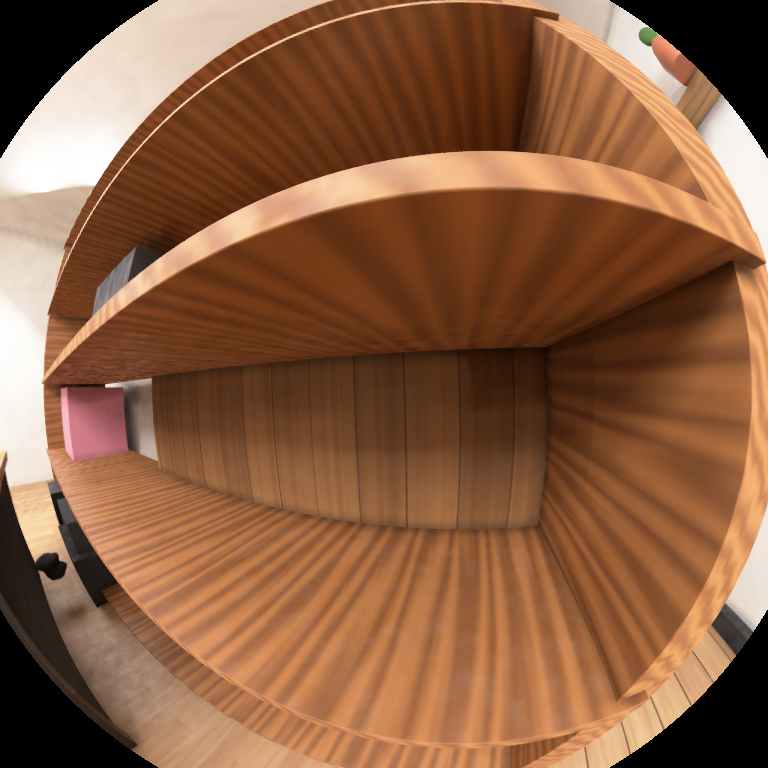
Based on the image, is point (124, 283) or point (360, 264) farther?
point (124, 283)

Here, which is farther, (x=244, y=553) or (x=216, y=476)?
(x=216, y=476)

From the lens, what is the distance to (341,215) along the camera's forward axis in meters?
0.119

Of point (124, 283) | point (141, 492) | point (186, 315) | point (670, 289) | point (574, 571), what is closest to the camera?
point (670, 289)

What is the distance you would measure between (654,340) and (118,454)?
7.646ft

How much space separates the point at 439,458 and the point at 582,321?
1.563ft

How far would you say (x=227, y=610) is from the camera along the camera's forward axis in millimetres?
305

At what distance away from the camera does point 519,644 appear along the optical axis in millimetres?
231

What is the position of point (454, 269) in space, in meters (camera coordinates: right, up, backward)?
(0.055, 0.089, -0.190)

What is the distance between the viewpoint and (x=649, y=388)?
207 millimetres

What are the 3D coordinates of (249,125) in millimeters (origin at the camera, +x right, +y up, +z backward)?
(-315, 605, -360)

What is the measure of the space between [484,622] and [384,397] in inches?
22.41

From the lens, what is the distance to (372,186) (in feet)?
0.354

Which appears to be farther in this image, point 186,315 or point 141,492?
point 141,492

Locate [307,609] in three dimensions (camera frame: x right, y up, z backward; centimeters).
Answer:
(-13.9, -41.0, -35.2)

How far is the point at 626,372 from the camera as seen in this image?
25.7 centimetres

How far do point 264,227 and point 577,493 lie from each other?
1.942ft

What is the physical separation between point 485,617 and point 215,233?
60.4 centimetres

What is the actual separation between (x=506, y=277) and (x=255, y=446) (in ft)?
2.867

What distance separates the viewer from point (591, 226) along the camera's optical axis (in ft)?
0.341

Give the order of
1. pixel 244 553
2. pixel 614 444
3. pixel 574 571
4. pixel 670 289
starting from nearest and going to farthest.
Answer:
pixel 670 289 → pixel 614 444 → pixel 574 571 → pixel 244 553

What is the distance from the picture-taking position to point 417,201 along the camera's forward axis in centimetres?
10.9

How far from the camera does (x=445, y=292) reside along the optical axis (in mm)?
244
